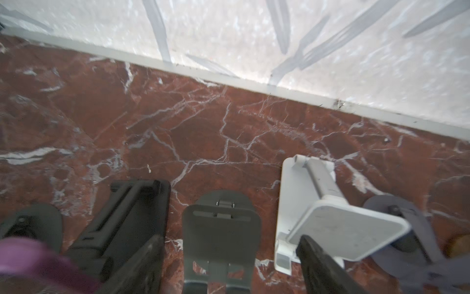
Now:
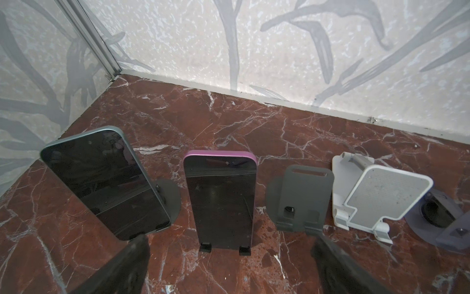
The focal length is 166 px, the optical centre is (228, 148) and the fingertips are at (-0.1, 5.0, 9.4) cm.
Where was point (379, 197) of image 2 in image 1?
[331, 238]
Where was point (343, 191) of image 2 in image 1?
[292, 214]
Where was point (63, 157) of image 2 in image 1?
out of view
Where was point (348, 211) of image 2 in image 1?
[293, 245]
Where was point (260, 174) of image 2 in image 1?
[186, 188]
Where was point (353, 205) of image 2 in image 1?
[297, 244]
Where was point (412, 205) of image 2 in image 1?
[375, 249]
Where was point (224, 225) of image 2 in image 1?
out of view
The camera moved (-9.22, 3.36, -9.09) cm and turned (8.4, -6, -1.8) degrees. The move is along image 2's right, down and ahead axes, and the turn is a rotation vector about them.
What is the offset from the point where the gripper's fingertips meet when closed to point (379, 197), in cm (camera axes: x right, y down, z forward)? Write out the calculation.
Match in image 1: (331, 238)
Lens distortion: small
Without the rotation = (331, 238) rotated by (-8.4, 6, 1.8) degrees = (366, 286)
Parallax in y = 286 - 197 = 89 px
Pixels from centre = 286 - 148 = 138 px
Depth = (focal length * move down - pixels from centre * move ahead) / parallax = (166 * 3.36 - 138 * (-9.09)) / 89 = (557.76 - (-1254.42)) / 89 = 1812.18 / 89 = 20.4 cm
Right of the camera ≈ 18.6 cm
Down from the camera ≈ 5.6 cm
Offset = (right, down, depth) - fingertips = (18.6, 5.6, 20.4) - (-0.1, 5.0, 9.4) = (18.7, 0.6, 11.0) cm
If I closed now, would that point be between the fingertips? no
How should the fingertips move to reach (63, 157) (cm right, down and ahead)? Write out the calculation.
Match in image 1: out of view, so can't triangulate
Estimated depth ≈ 15.5 cm
Right of the camera = (x - centre x) * depth / focal length = (63 - 228) * 15.5 / 166 = -15.4 cm
Down from the camera = (y - centre y) * depth / focal length = (157 - 148) * 15.5 / 166 = 0.8 cm
Offset = (right, down, depth) - fingertips = (-15.4, 0.8, 15.5) - (-0.1, 5.0, 9.4) = (-15.3, -4.2, 6.1) cm
If I closed now, would that point be between the fingertips? no
